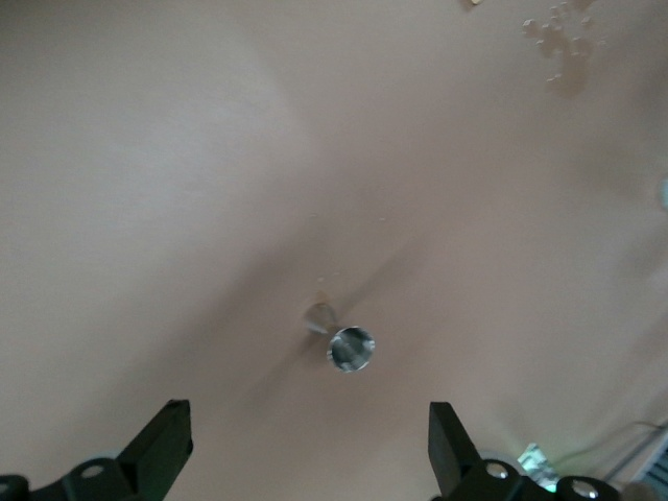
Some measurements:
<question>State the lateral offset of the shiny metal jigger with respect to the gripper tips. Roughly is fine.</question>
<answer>3 cm to the right</answer>
